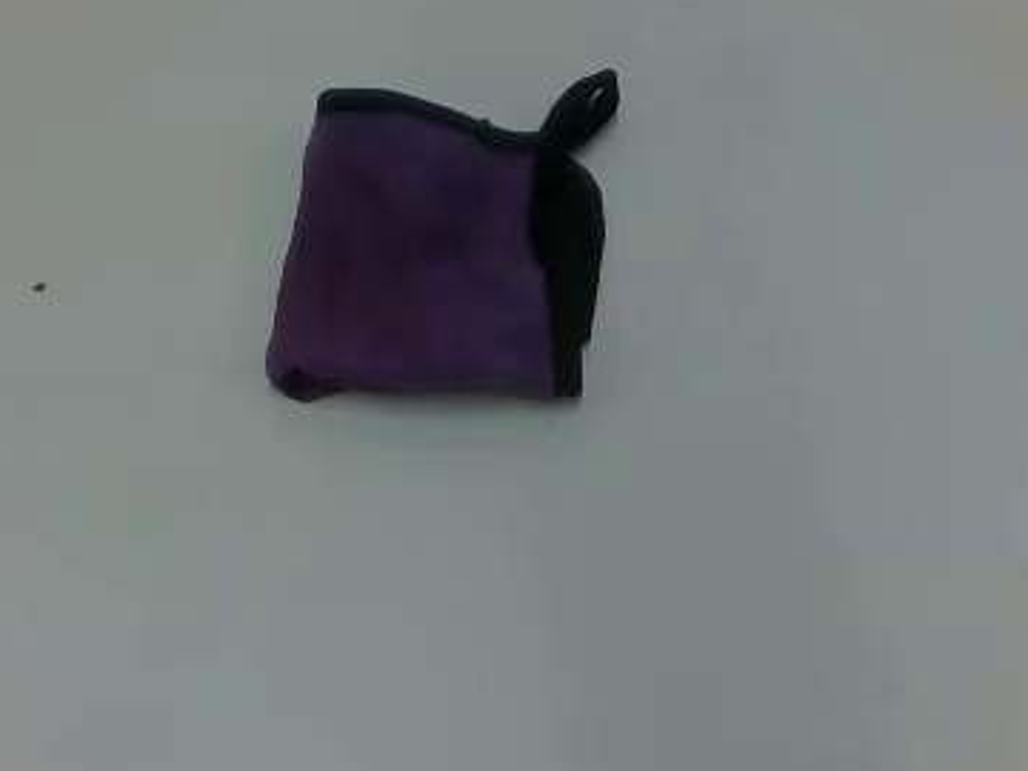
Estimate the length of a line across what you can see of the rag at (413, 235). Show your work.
True size ~ 10.5 cm
Opposite edges: (292, 235), (603, 235)
Size in pixels = 603 - 292 = 311 px
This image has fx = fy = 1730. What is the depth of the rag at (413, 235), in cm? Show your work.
Depth = focal length * true size / size in pixels = 1730 * 10.5 / 311 = 58.4 cm
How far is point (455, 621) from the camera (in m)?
0.52
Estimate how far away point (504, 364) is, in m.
0.55
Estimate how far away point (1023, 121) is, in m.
0.62
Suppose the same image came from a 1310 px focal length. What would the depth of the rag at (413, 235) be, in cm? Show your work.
Depth = focal length * true size / size in pixels = 1310 * 10.5 / 311 = 44.2 cm
